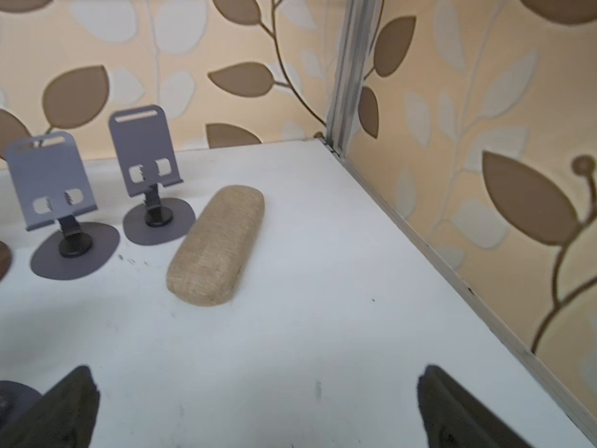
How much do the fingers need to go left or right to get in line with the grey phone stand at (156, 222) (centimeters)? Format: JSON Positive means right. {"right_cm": -12}
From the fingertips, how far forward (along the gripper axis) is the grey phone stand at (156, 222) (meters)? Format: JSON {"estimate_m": 0.27}
